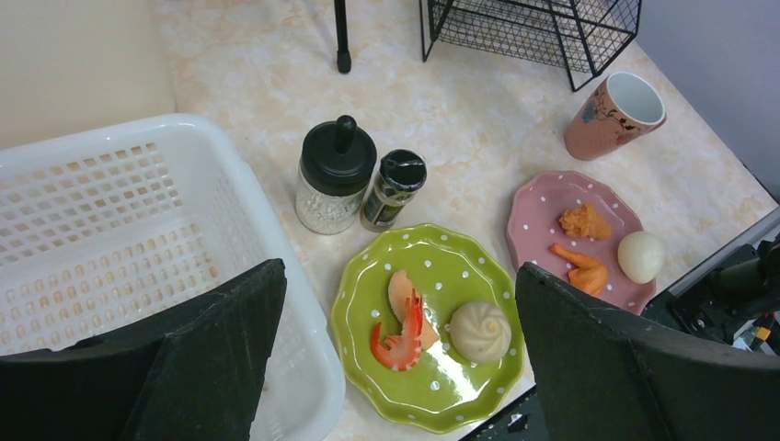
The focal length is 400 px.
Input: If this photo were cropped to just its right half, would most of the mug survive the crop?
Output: yes
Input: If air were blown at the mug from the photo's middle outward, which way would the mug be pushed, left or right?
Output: right
